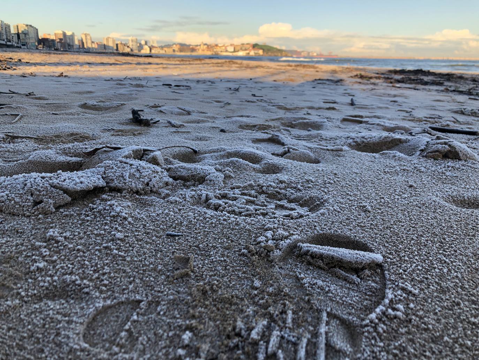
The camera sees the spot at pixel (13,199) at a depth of 57.8 centimetres.
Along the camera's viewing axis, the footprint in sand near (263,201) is 65.7 centimetres out.
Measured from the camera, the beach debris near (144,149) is 80.7 centimetres away.
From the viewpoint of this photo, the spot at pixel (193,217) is 59.6 centimetres away.
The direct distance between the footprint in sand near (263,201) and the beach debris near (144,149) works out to 32.3 centimetres.
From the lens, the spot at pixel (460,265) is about 50.1 centimetres away.
